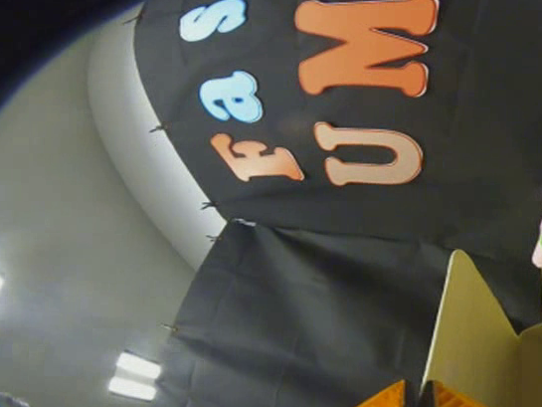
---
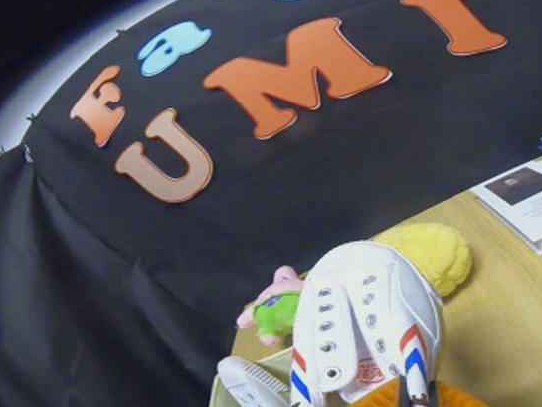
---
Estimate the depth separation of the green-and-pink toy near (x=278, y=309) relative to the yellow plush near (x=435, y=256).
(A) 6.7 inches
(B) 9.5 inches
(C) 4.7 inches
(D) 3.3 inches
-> A
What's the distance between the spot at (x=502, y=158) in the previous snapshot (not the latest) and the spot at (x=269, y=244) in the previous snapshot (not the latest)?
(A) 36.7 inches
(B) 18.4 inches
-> A
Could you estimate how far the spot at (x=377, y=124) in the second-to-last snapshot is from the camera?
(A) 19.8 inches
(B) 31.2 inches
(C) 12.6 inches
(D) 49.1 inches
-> B
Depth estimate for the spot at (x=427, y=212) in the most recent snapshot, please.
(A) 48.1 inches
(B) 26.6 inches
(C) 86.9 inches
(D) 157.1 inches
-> B
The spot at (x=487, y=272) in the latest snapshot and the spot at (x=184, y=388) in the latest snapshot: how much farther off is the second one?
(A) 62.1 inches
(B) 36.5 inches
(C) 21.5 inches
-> C
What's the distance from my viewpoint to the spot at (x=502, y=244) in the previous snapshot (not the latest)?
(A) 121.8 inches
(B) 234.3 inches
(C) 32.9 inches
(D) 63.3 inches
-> C
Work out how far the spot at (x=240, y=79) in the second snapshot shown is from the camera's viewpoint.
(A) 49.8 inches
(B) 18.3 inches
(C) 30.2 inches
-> C
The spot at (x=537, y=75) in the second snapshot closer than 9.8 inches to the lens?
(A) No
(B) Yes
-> A
